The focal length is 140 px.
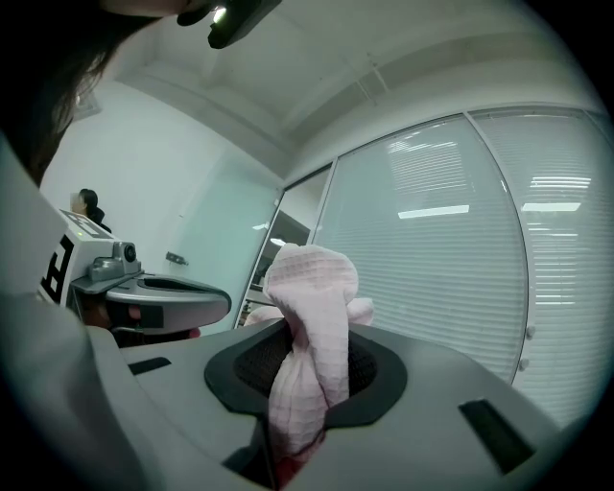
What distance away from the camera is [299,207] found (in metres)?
2.262

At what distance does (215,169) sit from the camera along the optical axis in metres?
1.353

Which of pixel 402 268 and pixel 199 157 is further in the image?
pixel 199 157

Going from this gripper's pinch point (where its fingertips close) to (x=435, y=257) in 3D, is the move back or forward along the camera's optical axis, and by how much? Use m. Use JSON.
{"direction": "forward", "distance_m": 0.335}

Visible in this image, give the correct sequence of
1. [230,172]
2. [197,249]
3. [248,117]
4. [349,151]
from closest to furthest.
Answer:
1. [349,151]
2. [197,249]
3. [230,172]
4. [248,117]

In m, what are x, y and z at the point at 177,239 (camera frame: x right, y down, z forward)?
(-1.294, -0.059, 1.146)

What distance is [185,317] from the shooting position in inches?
3.38

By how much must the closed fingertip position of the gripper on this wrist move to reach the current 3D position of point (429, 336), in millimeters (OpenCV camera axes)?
(410, 250, 245)

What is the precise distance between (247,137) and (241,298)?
7.287ft

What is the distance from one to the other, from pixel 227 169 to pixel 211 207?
0.495 metres

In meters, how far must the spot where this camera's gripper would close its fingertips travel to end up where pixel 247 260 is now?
1.699

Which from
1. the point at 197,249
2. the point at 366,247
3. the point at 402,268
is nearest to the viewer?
the point at 402,268

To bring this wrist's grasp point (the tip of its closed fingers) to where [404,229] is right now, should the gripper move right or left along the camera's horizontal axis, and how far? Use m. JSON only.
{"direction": "right", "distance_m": 0.434}

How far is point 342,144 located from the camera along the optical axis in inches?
50.21

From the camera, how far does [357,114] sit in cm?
134.8

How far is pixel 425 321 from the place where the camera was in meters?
0.383

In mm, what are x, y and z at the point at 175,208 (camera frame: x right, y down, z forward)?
(-1328, -366, 1127)

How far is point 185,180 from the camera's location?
3.839 ft

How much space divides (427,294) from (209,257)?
1743 millimetres

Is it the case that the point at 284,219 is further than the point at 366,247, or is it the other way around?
the point at 284,219

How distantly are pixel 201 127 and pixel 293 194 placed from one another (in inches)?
59.43

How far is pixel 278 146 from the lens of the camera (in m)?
2.057

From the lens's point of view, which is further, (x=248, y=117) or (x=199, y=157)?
(x=248, y=117)

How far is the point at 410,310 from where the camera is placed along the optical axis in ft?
1.439

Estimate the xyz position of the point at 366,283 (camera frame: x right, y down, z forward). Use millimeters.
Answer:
(259, 172, 616)

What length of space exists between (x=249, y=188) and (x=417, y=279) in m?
1.806

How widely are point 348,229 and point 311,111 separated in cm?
194.5
